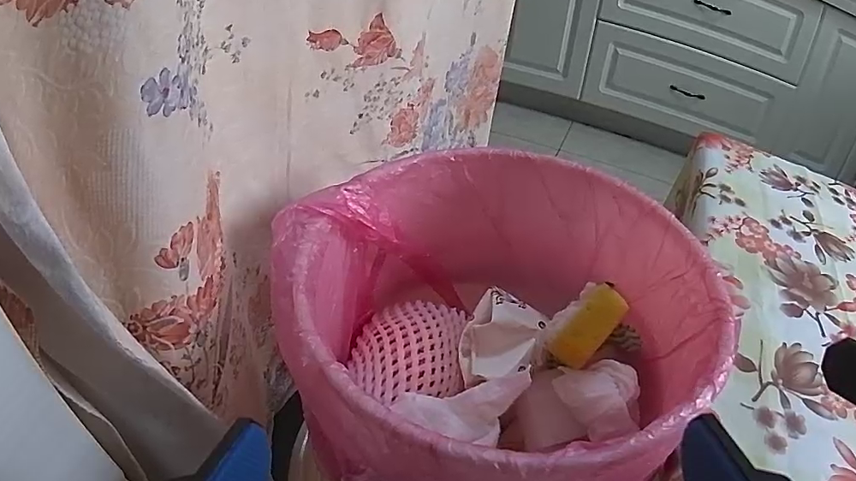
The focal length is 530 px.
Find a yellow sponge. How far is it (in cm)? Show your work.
Pixel: (599, 308)
Edges: (558, 361), (615, 289)
Size in pixels = √((615 − 558)² + (361 − 289)²) = 92 px
Physical size ≈ 5.7 cm
Depth = focal length × physical size / size in pixels = 530 × 5.7 / 92 = 32.8 cm
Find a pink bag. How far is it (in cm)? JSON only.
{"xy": [452, 223], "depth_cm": 38.3}
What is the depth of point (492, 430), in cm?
29.3
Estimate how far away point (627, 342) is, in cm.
37.0
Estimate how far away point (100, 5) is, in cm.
13.5
